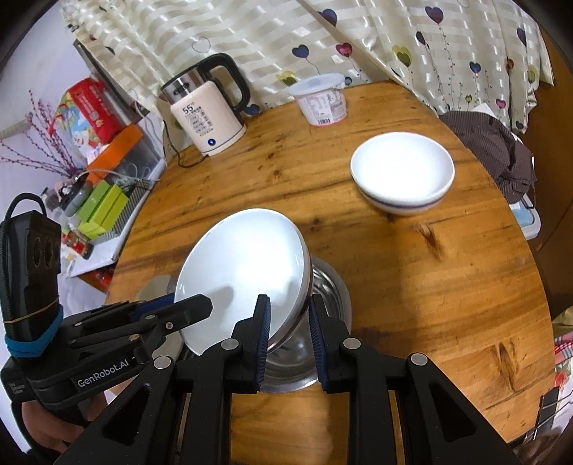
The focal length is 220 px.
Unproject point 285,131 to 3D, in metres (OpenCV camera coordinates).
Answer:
(-0.001, -0.226, 0.457)

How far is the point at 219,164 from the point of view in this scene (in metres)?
0.481

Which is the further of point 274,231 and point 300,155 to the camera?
point 300,155

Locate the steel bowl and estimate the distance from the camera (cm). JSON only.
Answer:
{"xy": [328, 287], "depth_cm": 18.0}

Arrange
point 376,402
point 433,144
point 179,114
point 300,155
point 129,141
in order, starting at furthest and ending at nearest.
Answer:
point 129,141
point 179,114
point 300,155
point 433,144
point 376,402

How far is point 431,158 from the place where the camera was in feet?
0.650

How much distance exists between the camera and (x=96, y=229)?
527 mm

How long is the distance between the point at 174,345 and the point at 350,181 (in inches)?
12.08

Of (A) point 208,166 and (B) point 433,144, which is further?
(A) point 208,166

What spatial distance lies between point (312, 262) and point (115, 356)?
16.5 centimetres

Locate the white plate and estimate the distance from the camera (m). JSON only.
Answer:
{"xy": [244, 266], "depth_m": 0.184}

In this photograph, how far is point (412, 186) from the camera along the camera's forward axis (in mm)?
222

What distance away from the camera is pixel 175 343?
0.210 meters

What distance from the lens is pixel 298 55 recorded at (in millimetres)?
486

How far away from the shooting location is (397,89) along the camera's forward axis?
1.393 feet

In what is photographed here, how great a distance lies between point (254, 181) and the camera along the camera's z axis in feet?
1.239

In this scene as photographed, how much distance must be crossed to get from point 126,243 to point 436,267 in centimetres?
64.3

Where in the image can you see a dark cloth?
(493, 150)

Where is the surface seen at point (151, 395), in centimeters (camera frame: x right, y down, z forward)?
(-4.2, 5.0, 4.5)

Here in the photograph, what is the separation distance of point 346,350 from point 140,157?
0.919 metres
